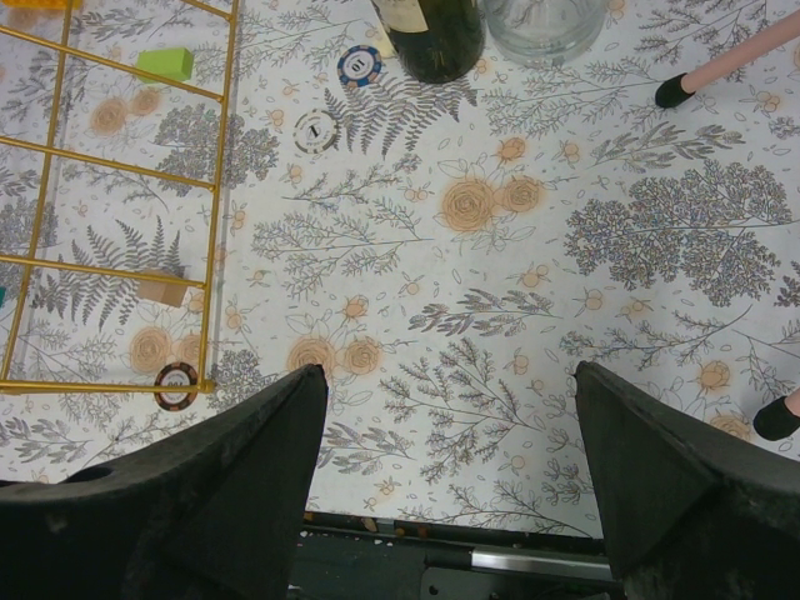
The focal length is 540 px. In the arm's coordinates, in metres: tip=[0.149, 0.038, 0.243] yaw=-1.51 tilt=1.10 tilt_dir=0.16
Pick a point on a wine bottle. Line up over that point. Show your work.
Wine bottle: pixel (434, 28)
Going straight down, the gripper lands at: (522, 403)
Error right in the picture ≈ -0.049 m
Error up in the picture ≈ 0.260 m
Picture right, in the arm's axes = (cos(yaw), sin(yaw)) = (cos(-1.51), sin(-1.51)) = (0.061, -0.998)
Picture up, in the arm's axes = (-sin(yaw), cos(yaw)) = (0.998, 0.061)
Move = error right · picture right + error up · picture up = -0.049 · (0.061, -0.998) + 0.260 · (0.998, 0.061) = (0.256, 0.065) m
Target = tip + move = (0.149, 0.038) + (0.256, 0.065) = (0.405, 0.103) m
Distance to move = √(0.256² + 0.065²) = 0.264 m
Already lined up (within 0.02 m)? 0.264 ≥ 0.02, so no
